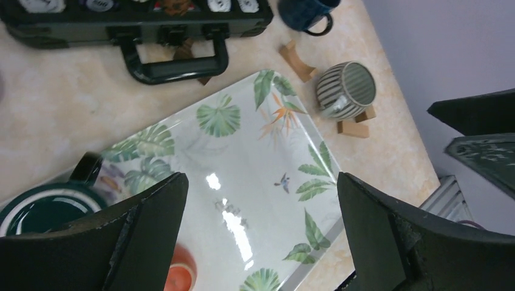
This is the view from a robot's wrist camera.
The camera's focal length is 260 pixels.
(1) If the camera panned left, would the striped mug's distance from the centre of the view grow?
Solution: yes
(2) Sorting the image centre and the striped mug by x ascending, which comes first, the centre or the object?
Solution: the centre
